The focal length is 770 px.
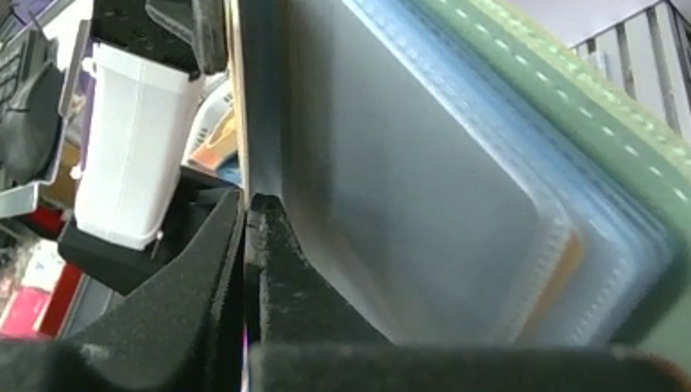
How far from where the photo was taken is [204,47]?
15.7cm

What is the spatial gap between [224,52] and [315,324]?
0.275ft

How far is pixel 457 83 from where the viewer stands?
90 millimetres

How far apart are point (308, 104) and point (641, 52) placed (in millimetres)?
626

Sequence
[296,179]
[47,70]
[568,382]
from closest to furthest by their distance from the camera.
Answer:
1. [568,382]
2. [296,179]
3. [47,70]

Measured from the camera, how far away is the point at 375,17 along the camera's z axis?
96mm

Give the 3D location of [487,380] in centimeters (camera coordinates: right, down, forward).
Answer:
(0.6, 0.8, 3.5)

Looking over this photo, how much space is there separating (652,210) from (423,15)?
0.107 feet

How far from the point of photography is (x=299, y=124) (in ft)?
0.420

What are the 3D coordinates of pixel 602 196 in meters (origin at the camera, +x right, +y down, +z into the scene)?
(0.027, 0.000, 0.083)

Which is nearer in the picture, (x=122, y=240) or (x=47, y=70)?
(x=122, y=240)

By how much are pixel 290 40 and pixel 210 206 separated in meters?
0.437

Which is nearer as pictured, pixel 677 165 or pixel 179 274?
pixel 677 165

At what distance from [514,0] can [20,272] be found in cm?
341.3

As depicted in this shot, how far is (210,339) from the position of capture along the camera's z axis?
3.23 inches

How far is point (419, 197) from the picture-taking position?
0.107 metres

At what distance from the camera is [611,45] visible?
2.336ft

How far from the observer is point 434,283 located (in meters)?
0.116

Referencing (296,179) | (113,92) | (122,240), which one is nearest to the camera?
(296,179)

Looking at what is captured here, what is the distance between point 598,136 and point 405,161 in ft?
0.100

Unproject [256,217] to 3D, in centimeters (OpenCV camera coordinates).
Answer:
(-1.5, 0.3, 12.7)

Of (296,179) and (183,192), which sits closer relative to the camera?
(296,179)

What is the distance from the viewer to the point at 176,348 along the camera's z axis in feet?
0.253
